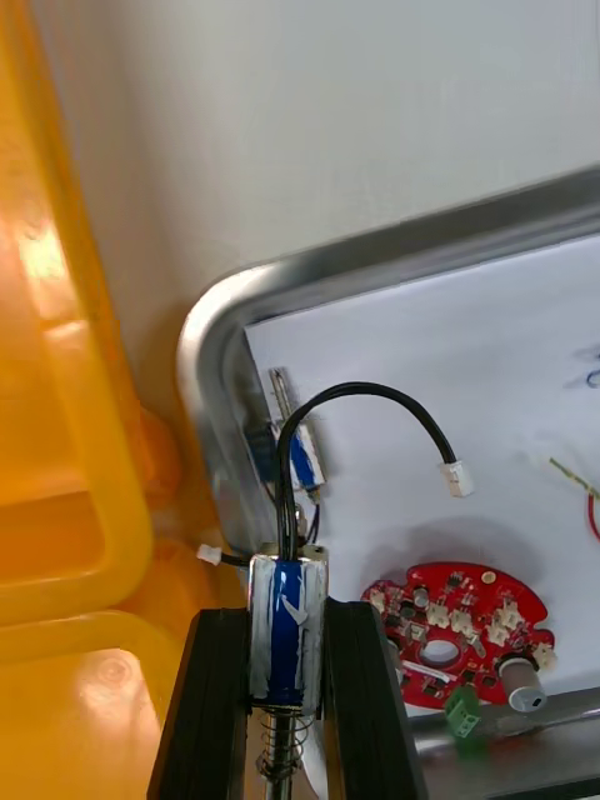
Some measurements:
Give me the direct distance from the round red circuit board at <484, 618> to the silver cylinder at <524, 690>.
3.4 cm.

From where this photo was taken, how far away is the silver cylinder at <524, 690>?
21.2 cm.

Can you estimate how wide the silver cylinder at <524, 690> actually is?
1.5 cm.

Let me know the depth of the round red circuit board.
21.8 cm.

